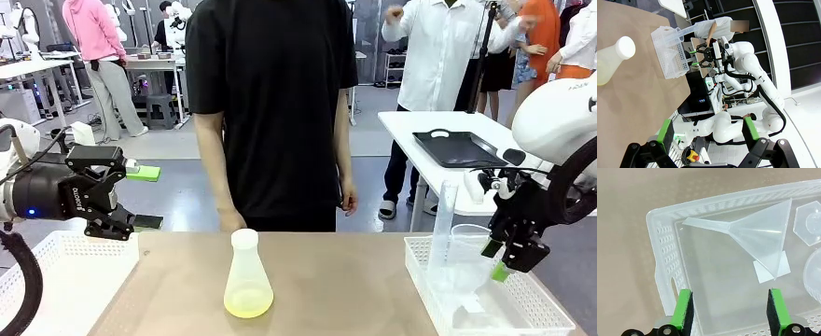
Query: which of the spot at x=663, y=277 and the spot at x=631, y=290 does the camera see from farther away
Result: The spot at x=631, y=290.
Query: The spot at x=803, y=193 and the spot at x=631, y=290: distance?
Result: About 11.4 inches.
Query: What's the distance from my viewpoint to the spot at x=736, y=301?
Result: About 12.0 inches.
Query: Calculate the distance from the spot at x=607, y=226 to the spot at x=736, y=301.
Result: About 8.9 inches.
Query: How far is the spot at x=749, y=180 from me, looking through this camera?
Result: About 11.0 inches.
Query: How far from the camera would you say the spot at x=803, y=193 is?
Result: About 10.4 inches.
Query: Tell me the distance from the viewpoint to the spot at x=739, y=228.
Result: About 11.4 inches.
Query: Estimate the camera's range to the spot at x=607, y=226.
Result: About 11.6 inches.
